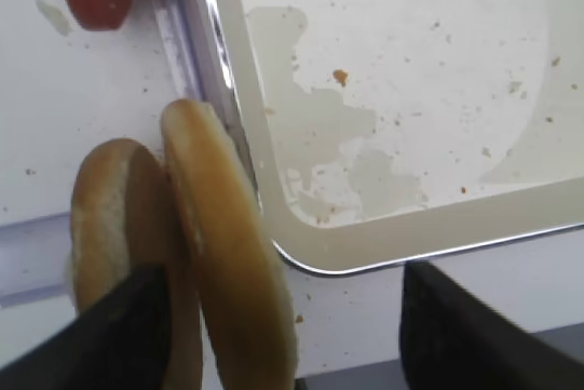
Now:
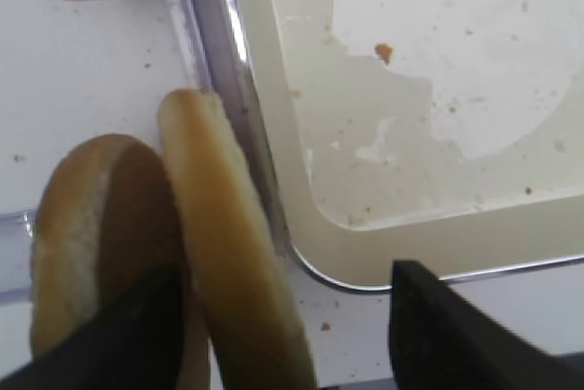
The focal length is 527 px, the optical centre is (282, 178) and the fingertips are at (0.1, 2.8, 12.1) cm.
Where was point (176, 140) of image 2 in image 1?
[179, 130]
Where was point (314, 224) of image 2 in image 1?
[288, 222]
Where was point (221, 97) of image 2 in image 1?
[213, 106]
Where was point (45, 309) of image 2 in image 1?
[88, 256]
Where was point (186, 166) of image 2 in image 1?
[189, 147]
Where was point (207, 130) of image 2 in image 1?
[204, 123]
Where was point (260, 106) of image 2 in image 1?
[241, 121]
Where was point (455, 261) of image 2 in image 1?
[408, 248]
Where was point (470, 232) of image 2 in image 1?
[419, 225]
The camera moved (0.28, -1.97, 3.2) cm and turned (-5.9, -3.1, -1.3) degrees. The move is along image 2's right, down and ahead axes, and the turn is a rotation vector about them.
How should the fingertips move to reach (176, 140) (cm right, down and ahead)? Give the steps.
In image 1: (179, 130)
Lens distortion: small
Corrected for the turn = (179, 130) rotated by (5.9, 3.1, 1.3) degrees = (209, 73)
Shift in y = 73 - 140 = -67 px
Pixels from centre = 73 - 178 = -105 px
Depth = (focal length * move down - pixels from centre * move ahead) / shift = (527 * (-1.97) - (-105) * 3.2) / (-67) = (-1038.19 - (-336)) / (-67) = -702.19 / (-67) = 10.5 cm
Right of the camera = (x - centre x) * depth / focal length = (176 - 282) * 10.5 / 527 = -2.1 cm
Down from the camera = (y - centre y) * depth / focal length = (140 - 178) * 10.5 / 527 = -0.8 cm
Offset = (right, down, depth) - fingertips = (-2.1, -0.8, 10.5) - (0.1, 2.8, 12.1) = (-2.2, -3.6, -1.6) cm
Between the fingers? no
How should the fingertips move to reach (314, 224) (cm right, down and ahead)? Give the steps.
In image 1: (288, 222)
Lens distortion: small
Corrected for the turn = (288, 222) rotated by (5.9, 3.1, 1.3) degrees = (316, 168)
Shift in y = 168 - 224 = -56 px
Pixels from centre = 168 - 178 = -10 px
Depth = (focal length * move down - pixels from centre * move ahead) / shift = (527 * (-1.97) - (-10) * 3.2) / (-56) = (-1038.19 - (-32)) / (-56) = -1006.19 / (-56) = 18.0 cm
Right of the camera = (x - centre x) * depth / focal length = (314 - 282) * 18.0 / 527 = 1.1 cm
Down from the camera = (y - centre y) * depth / focal length = (224 - 178) * 18.0 / 527 = 1.6 cm
Offset = (right, down, depth) - fingertips = (1.1, 1.6, 18.0) - (0.1, 2.8, 12.1) = (1.0, -1.2, 5.9) cm
Between the fingers? no
